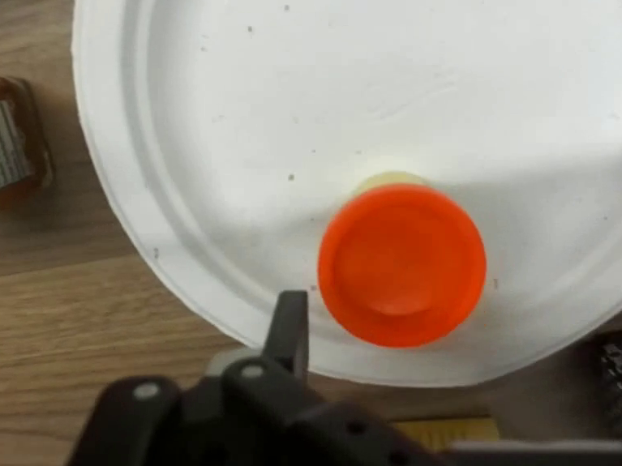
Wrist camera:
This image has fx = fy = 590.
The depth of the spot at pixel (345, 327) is 17.8 cm.
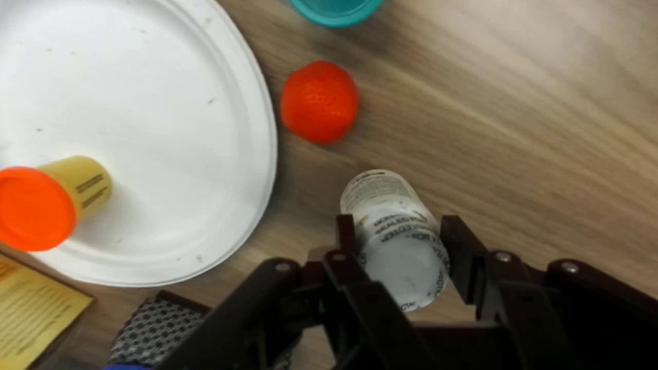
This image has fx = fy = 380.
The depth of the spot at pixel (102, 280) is 27.3 cm.
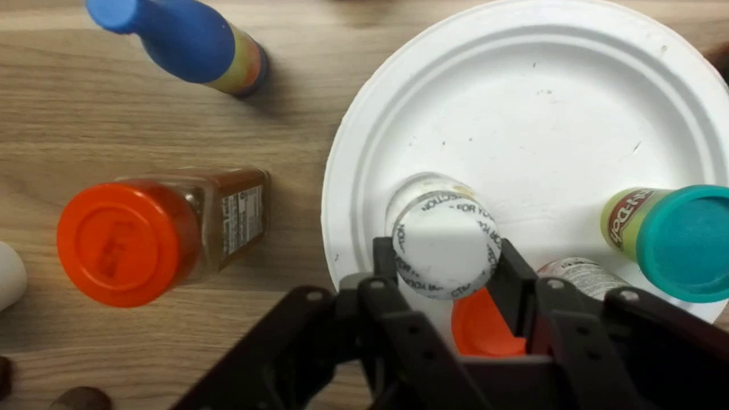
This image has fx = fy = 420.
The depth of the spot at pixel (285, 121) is 23.6 cm.
